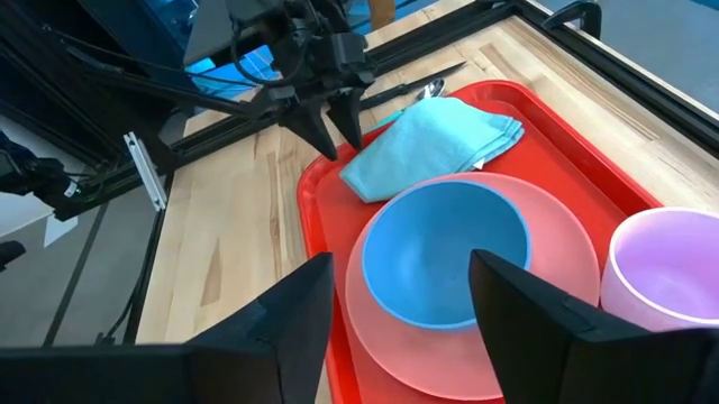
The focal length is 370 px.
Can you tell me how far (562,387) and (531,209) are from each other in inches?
13.89

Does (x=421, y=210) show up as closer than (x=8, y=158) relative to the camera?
Yes

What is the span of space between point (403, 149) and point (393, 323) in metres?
0.222

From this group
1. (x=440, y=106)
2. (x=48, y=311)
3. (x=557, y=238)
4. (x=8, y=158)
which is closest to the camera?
(x=557, y=238)

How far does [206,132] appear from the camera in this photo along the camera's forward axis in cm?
74.8

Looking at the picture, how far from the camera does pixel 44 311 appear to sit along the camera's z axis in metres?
1.932

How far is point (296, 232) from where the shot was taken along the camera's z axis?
0.508 metres

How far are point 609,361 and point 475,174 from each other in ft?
1.307

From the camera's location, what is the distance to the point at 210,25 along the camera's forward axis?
1.039 m

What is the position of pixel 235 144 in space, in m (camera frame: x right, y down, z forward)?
(-0.256, -0.114, 0.714)

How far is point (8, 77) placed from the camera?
6.852 ft

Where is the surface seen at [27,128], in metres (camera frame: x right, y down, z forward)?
(-2.087, -0.456, 2.232)

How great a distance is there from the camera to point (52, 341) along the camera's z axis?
5.763 feet

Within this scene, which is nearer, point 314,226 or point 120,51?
point 314,226

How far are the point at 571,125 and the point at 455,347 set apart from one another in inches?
12.38

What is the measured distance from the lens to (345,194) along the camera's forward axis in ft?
1.693

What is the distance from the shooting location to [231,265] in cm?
51.2
